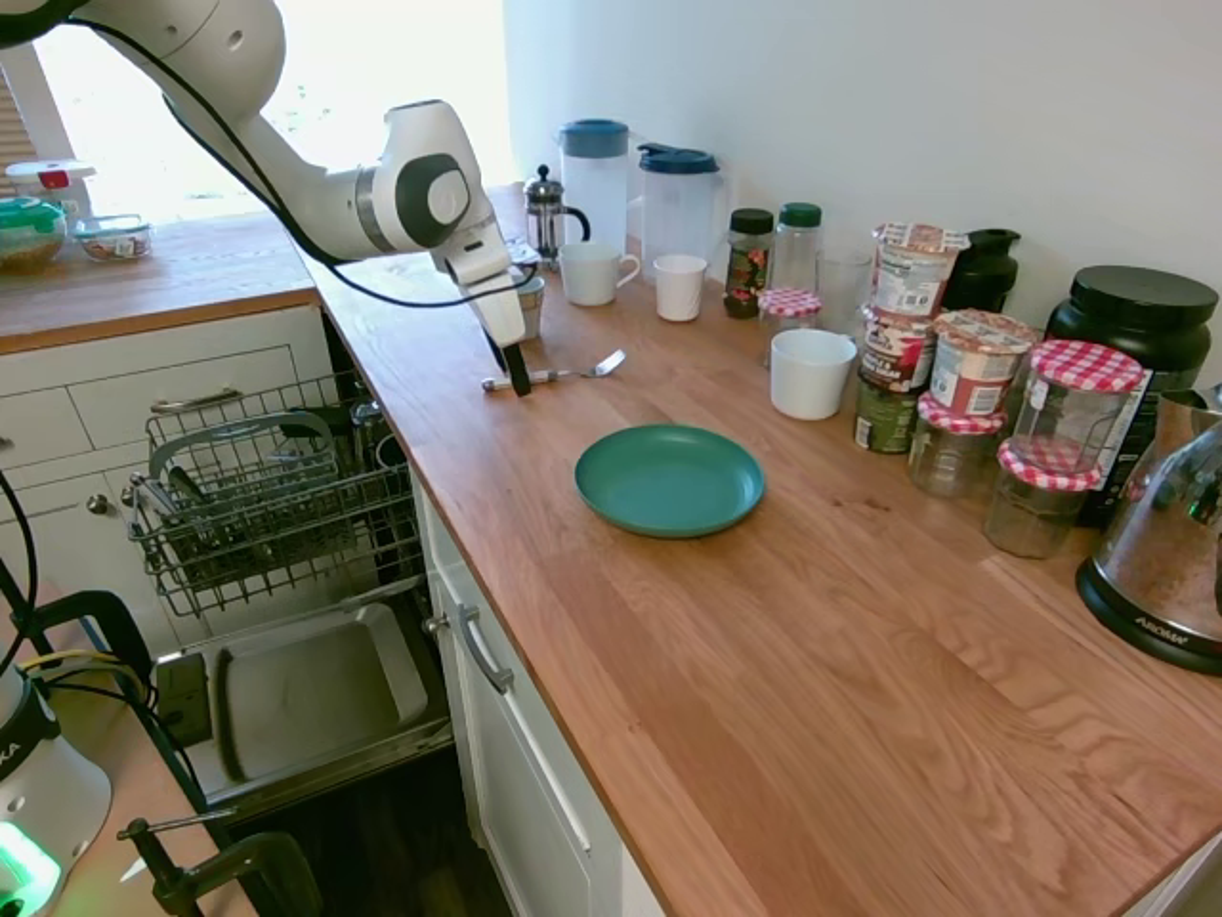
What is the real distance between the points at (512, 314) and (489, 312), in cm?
2.6
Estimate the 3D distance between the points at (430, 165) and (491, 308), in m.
0.158
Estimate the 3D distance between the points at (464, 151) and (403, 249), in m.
0.134
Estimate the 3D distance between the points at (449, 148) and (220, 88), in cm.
26.0
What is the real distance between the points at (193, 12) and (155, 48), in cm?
3.8
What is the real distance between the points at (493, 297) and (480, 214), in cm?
9.5
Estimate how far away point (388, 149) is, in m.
0.727
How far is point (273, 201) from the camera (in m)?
0.716
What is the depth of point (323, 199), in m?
0.734
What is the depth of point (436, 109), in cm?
75.2
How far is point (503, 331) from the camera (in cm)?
82.7
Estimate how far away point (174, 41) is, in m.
0.500
